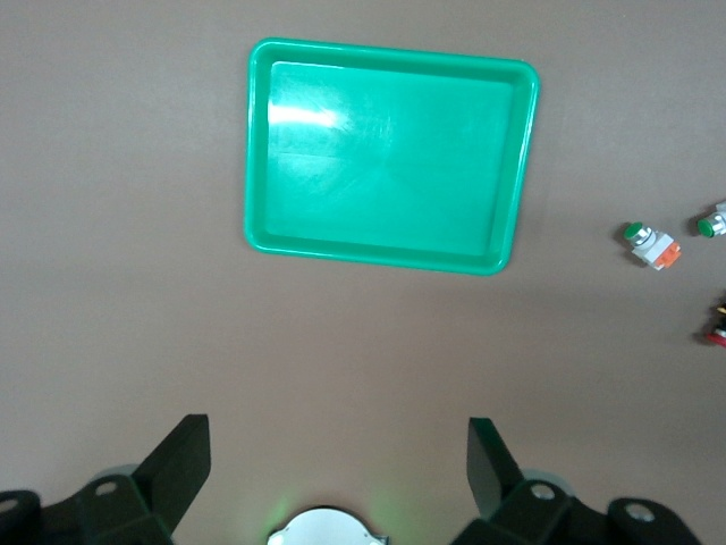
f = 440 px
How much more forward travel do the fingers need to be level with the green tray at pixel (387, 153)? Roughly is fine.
Only counting the approach direction, the green tray is forward of the fingertip plane by 40 centimeters.

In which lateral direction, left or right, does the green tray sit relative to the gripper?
Compared with the jaws, the green tray is off to the right.

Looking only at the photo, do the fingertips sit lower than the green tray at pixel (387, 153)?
Yes.

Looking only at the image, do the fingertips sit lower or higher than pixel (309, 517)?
In the image, the fingertips appear higher than pixel (309, 517).

